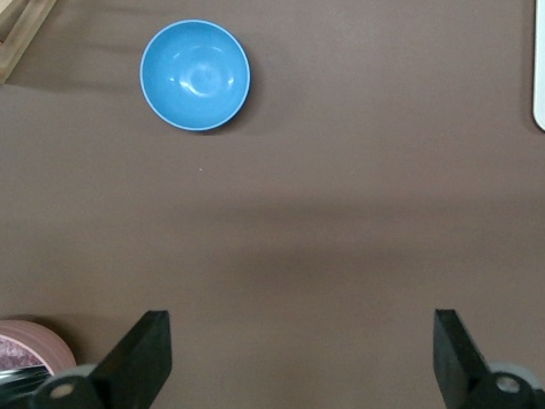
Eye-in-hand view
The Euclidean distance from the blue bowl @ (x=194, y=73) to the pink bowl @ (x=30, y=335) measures 40 centimetres.
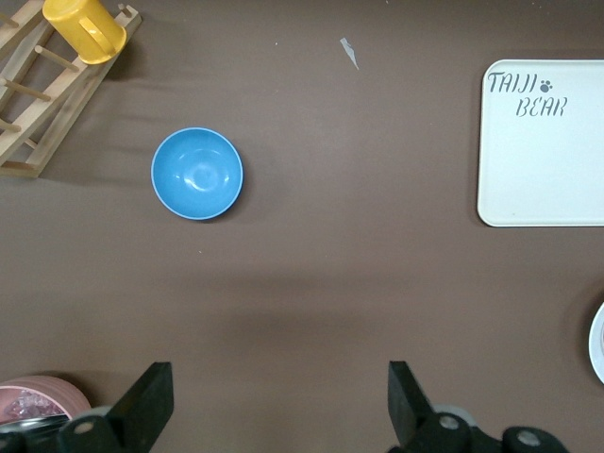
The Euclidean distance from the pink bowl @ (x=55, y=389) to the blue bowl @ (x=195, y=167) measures 40 centimetres.
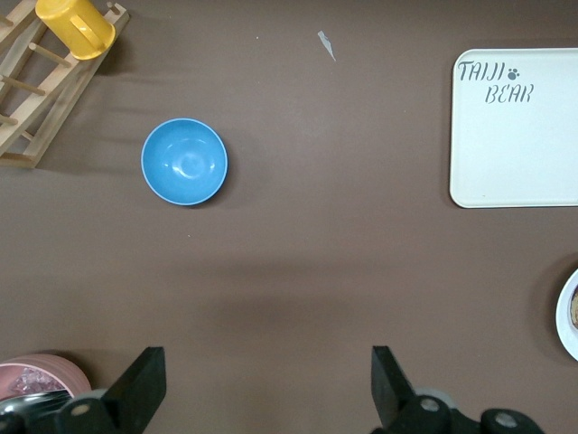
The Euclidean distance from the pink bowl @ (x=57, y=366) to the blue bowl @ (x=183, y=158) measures 40 centimetres.
